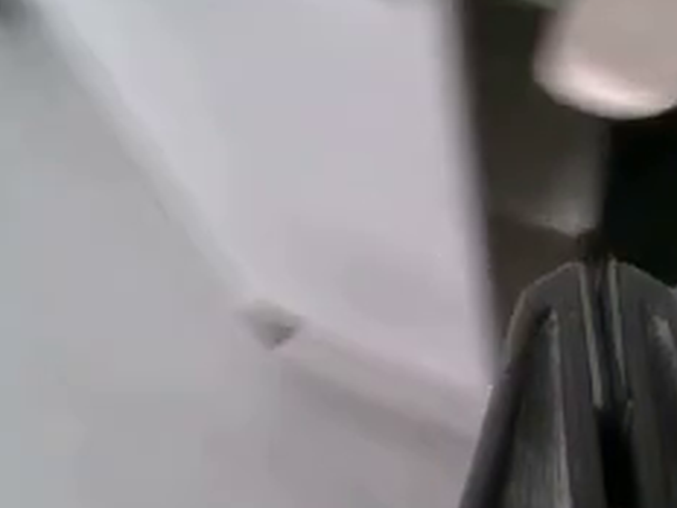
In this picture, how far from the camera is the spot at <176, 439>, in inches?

about 44.3 in

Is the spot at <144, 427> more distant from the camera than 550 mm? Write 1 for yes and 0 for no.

1

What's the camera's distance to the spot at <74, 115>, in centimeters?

about 133.1 cm

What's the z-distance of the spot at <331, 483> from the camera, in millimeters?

about 1055 mm

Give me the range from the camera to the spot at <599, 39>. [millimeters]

about 462 mm

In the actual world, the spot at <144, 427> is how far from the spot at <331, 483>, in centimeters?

about 23.2 cm

